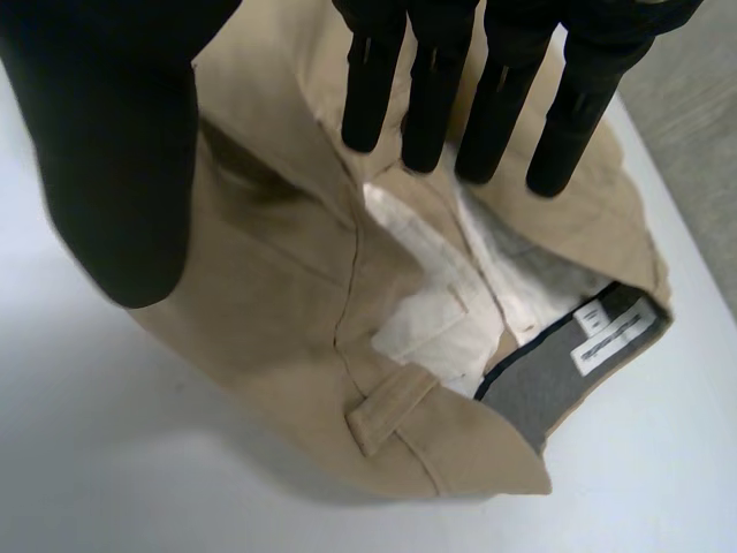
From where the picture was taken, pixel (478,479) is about 8 inches away.
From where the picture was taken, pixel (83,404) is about 6 inches away.
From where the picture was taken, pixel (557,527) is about 9 inches away.
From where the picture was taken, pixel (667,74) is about 24 inches away.
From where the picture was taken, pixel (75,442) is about 6 inches away.
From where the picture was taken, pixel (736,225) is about 21 inches away.
